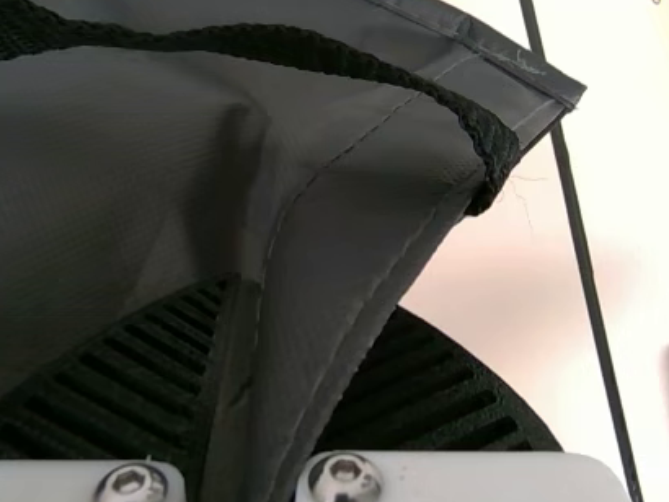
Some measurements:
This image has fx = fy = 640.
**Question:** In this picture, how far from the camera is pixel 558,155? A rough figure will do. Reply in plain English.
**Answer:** Estimated at 55 cm.

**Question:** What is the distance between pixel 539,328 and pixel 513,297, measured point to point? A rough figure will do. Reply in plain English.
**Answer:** They're about 4 cm apart.

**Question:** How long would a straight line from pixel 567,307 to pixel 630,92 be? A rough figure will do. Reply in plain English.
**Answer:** Best guess: 25 cm.

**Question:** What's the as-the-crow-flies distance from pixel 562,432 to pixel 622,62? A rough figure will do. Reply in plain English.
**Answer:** That's roughly 37 cm.

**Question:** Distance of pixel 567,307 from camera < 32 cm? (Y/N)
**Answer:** N

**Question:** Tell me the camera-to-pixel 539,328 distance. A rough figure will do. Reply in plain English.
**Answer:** Around 50 cm.

